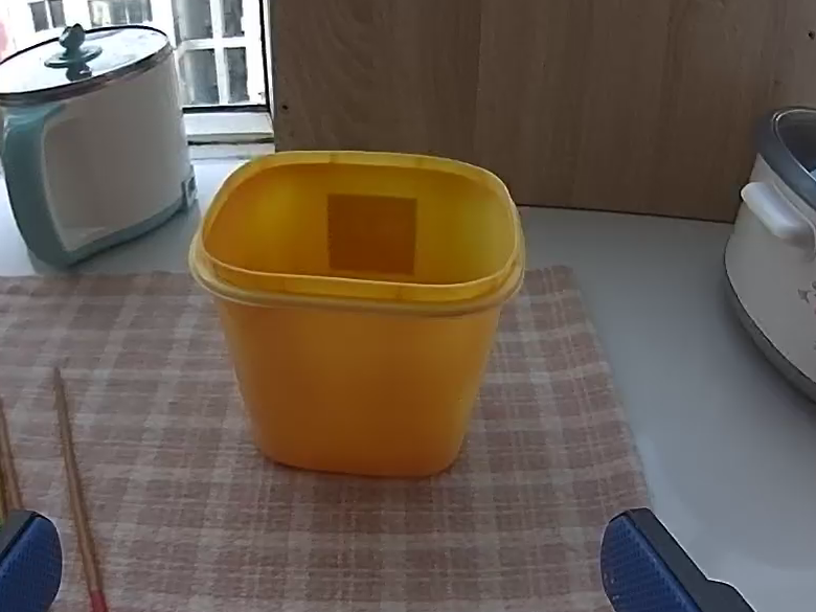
Measured across, the yellow bin comes to 11.9 centimetres.
The span of the yellow bin along its longest direction is 17.2 centimetres.
From where the picture was taken, the yellow bin is about 26.2 centimetres away.
